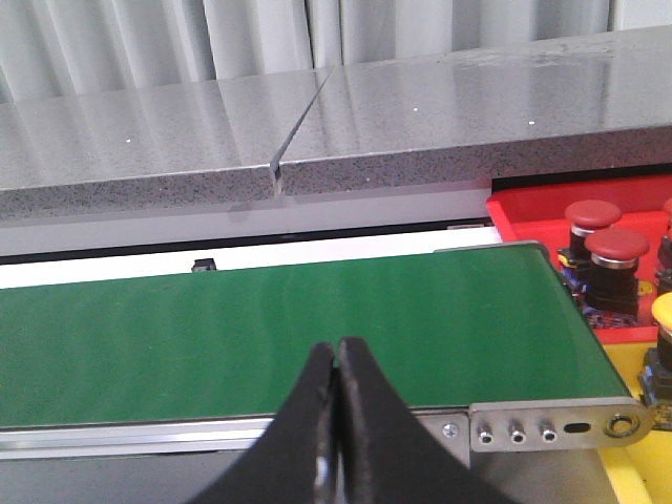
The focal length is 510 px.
The camera sees point (599, 477) at a depth of 10 in.
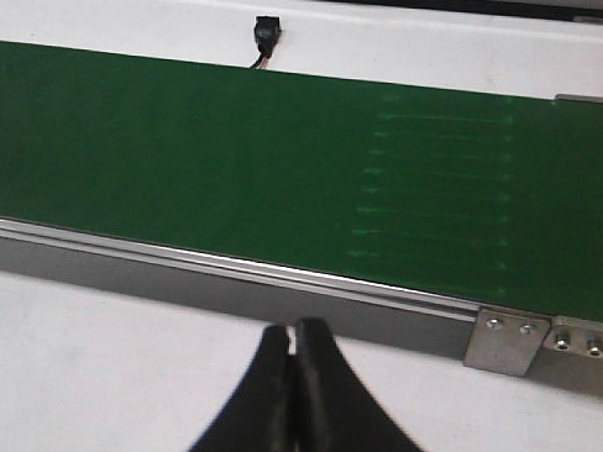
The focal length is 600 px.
The camera sees point (575, 120) at a depth of 14 in.
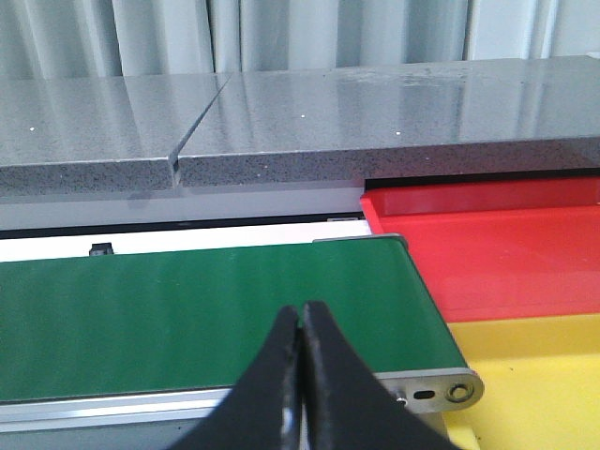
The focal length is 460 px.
The camera sees point (32, 262) at a depth of 14 in.
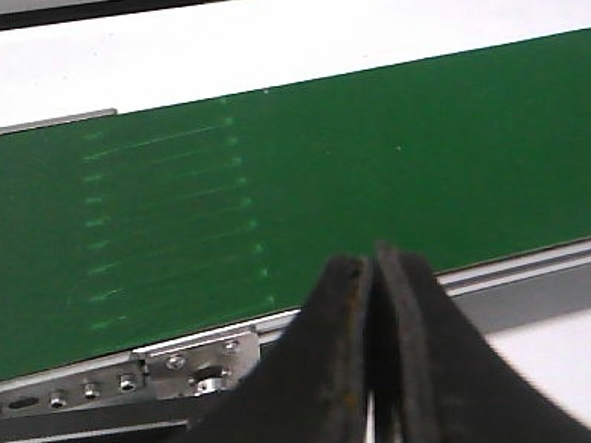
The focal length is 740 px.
The camera sees point (219, 251) at a depth of 15 in.
